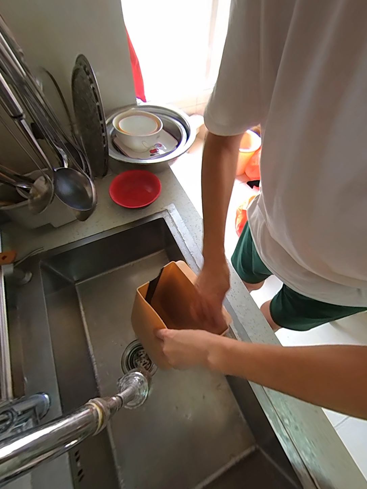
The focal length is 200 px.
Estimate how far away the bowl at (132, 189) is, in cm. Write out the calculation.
Edge pixels: (109, 189), (161, 189)
True size ≈ 15.7 cm
Size in pixels = 161 - 109 = 52 px
Distance from the camera = focal length × true size / size in pixels = 200 × 15.7 / 52 = 60.4 cm
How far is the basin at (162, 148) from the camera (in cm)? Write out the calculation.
Edge pixels: (106, 132), (196, 132)
True size ≈ 30.4 cm
Size in pixels = 196 - 106 = 90 px
Distance from the camera = focal length × true size / size in pixels = 200 × 30.4 / 90 = 67.6 cm
